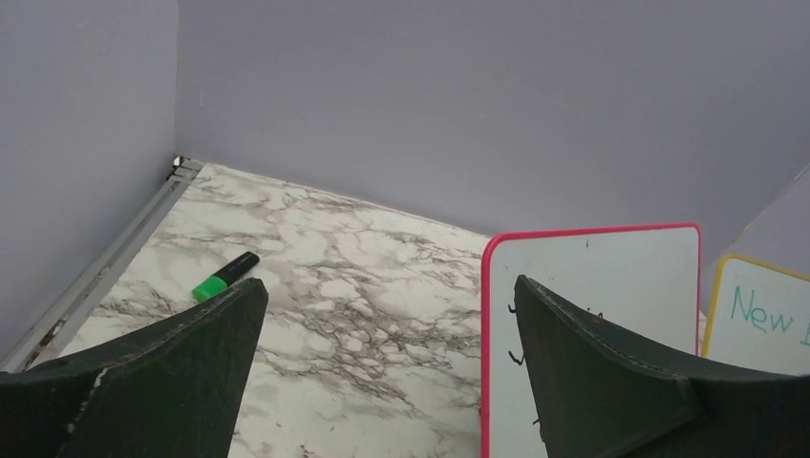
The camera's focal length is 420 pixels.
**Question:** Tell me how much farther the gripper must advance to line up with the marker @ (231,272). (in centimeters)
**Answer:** 22.5

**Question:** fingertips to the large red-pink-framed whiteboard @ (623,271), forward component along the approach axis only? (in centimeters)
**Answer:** 17.2

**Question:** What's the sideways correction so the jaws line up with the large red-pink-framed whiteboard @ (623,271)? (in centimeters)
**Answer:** right 24.1

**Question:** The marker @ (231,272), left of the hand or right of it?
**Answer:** left

